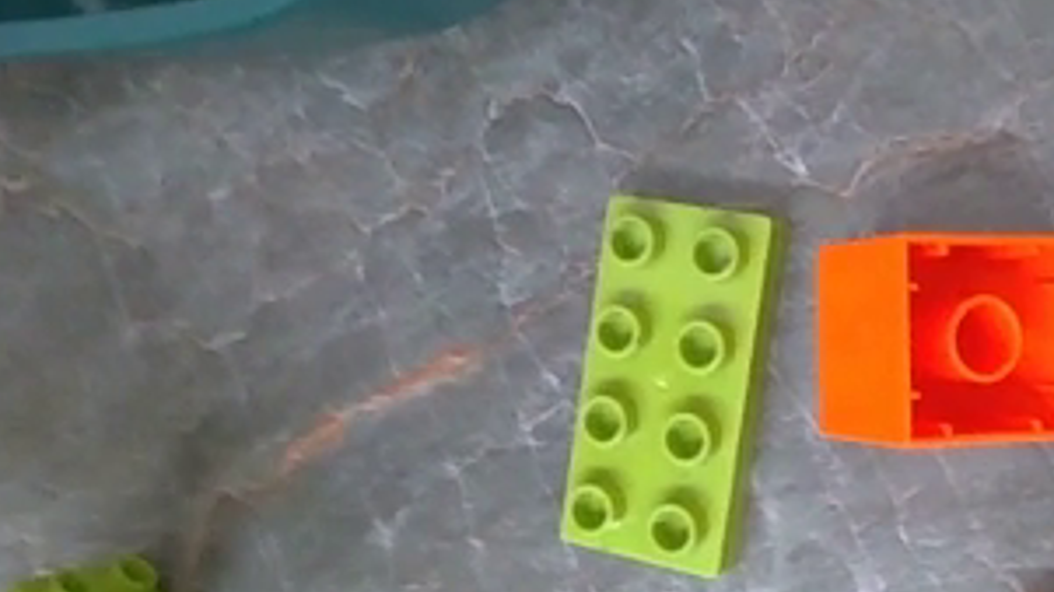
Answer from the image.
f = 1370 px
After the upturned orange square brick at (957, 341) and the long green eight-stud brick at (674, 383) trade places, the upturned orange square brick at (957, 341) ends up on which side of where it started in the image, right or left? left
A person stands across from the camera looking straight at it. To that person, is the upturned orange square brick at (957, 341) on the right or left side of the long green eight-stud brick at (674, 383)? left
